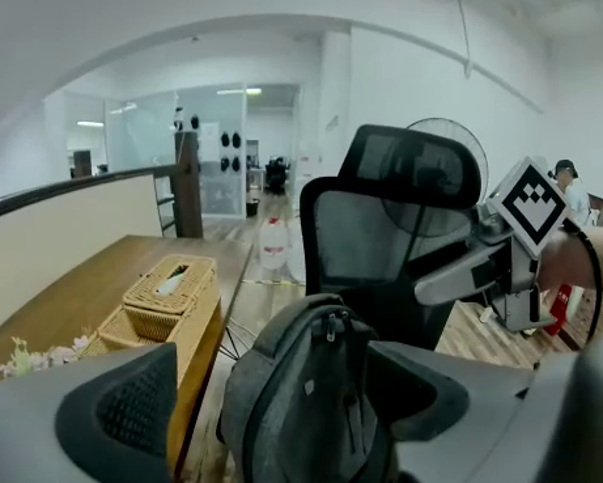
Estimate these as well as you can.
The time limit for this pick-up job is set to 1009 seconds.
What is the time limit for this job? 1009 seconds
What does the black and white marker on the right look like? It is a black diamond with a white border and a blocky white shape in the middle.
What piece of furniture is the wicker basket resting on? A wooden desk
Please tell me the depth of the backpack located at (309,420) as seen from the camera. 0.24 metres
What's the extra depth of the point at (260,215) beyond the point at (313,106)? 0.81 metres
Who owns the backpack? The photo can't show who owns the backpack.
